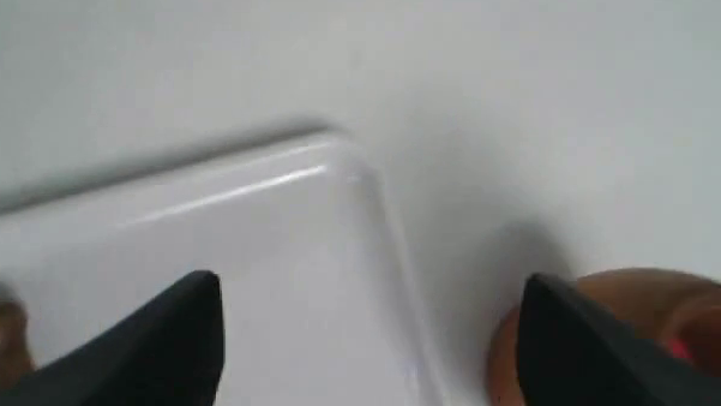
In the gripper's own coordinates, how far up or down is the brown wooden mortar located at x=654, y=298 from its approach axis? You'd move 5.4 cm down.
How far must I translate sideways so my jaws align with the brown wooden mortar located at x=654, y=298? Looks like 11.5 cm to the right.
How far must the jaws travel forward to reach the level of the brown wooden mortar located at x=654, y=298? Around 10.4 cm forward.
